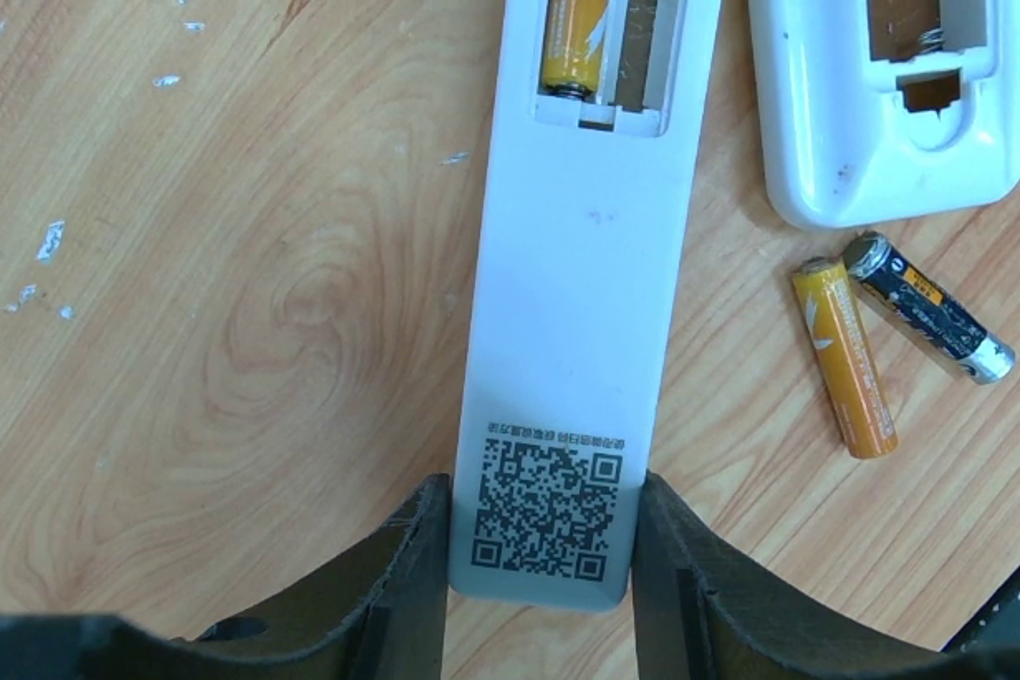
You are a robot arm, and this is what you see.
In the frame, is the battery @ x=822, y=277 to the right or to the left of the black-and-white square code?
right
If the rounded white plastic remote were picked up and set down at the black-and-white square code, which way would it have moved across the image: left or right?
left
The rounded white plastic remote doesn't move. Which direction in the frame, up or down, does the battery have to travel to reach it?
up
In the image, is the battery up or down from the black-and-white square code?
up
